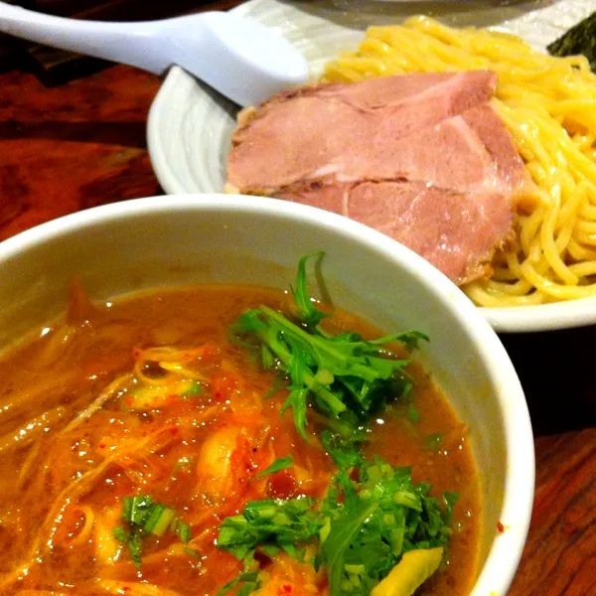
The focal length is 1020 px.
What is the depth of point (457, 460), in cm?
22.5
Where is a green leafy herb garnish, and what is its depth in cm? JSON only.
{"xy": [347, 523], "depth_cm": 20.2}
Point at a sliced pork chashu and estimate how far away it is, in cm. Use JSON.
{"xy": [392, 160], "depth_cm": 36.8}
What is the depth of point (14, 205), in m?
0.38
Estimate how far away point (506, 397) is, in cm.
20.7
